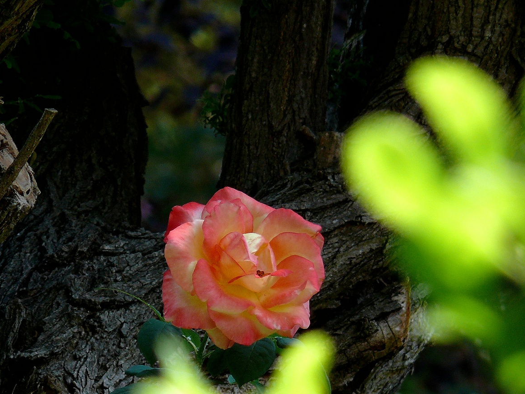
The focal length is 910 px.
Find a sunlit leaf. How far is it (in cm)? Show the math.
Location: (395, 170)
Edges: (364, 118), (428, 229)
Apparent span = sqrt((428 - 364)**2 + (229 - 118)**2) = 128 px
True span ~ 4.0 cm
Depth = focal length * true span / apparent span = 910 * 4.0 / 128 = 28.4 cm
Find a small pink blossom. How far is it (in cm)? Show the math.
Location: (240, 269)
Edges: (166, 260), (323, 278)
Apparent span = sqrt((323 - 166)**2 + (278 - 260)**2) = 158 px
True span ~ 10.3 cm
Depth = focal length * true span / apparent span = 910 * 10.3 / 158 = 59.3 cm
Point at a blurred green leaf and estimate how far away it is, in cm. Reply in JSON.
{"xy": [296, 391], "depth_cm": 29.2}
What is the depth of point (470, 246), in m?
0.279
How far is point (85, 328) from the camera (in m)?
0.928
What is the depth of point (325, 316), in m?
0.968
